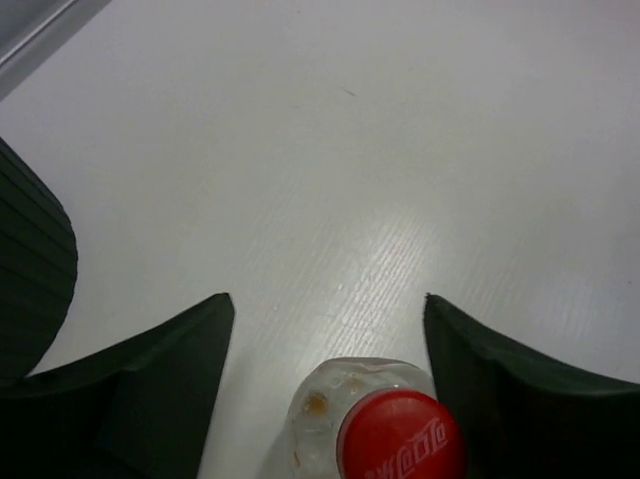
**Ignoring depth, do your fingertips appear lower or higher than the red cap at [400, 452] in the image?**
higher

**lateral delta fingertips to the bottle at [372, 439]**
0.014 m to the right

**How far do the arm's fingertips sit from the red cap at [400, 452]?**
~0.062 m

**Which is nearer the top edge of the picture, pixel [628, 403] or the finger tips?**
the finger tips

